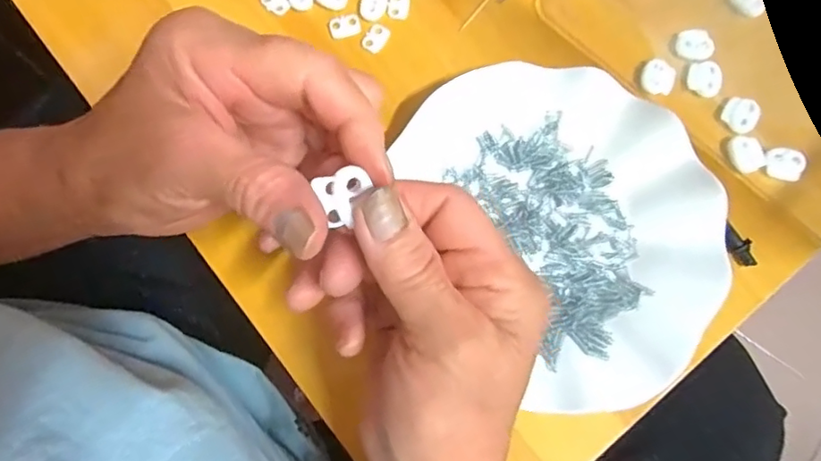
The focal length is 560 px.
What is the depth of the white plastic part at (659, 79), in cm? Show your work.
Endpoints: (638, 76), (676, 76)
Physical size ≈ 2.3 cm
Size in the image = 676 - 638 = 38 px
Depth = focal length × physical size / size in the image = 560 × 2.3 / 38 = 33.9 cm
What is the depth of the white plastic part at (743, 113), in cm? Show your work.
Endpoints: (719, 115), (760, 115)
Physical size ≈ 2.4 cm
Size in the image = 760 - 719 = 41 px
Depth = focal length × physical size / size in the image = 560 × 2.4 / 41 = 32.8 cm
